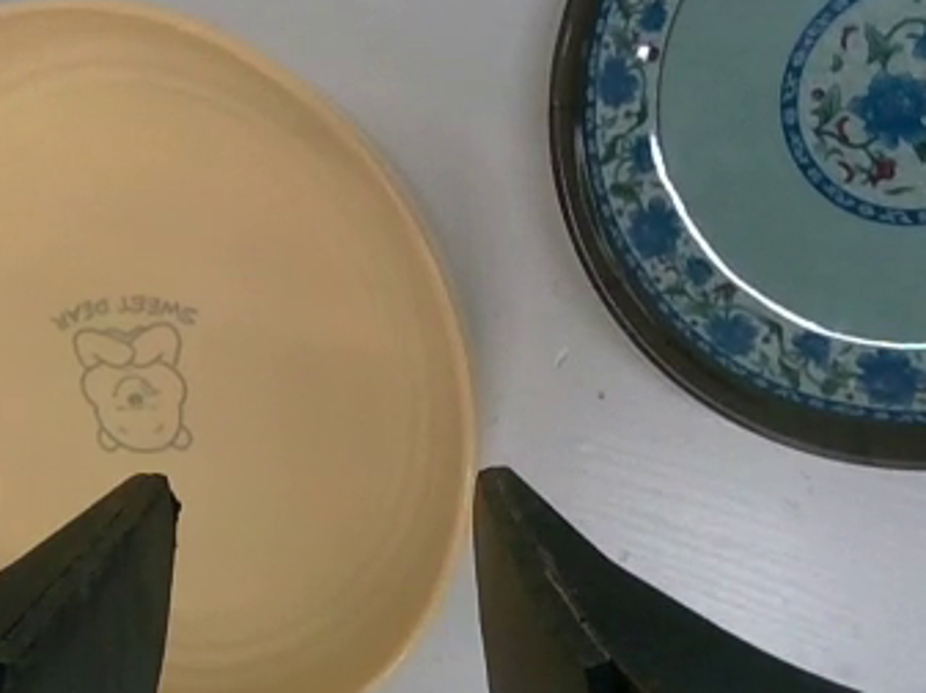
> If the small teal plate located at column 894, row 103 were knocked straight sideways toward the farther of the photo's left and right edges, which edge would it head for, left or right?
Left.
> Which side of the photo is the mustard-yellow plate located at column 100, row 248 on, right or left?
Left.
